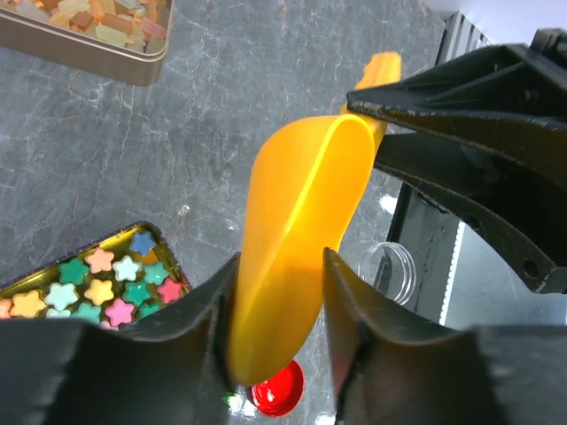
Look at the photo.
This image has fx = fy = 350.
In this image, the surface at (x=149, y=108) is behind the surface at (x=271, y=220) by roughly 0.25m.
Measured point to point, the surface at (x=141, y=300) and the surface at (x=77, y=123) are 0.19m apart.
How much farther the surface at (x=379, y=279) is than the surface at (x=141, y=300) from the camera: 0.16m.
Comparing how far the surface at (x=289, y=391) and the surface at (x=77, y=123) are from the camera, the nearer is the surface at (x=77, y=123).
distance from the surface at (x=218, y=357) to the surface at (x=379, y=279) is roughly 0.43m
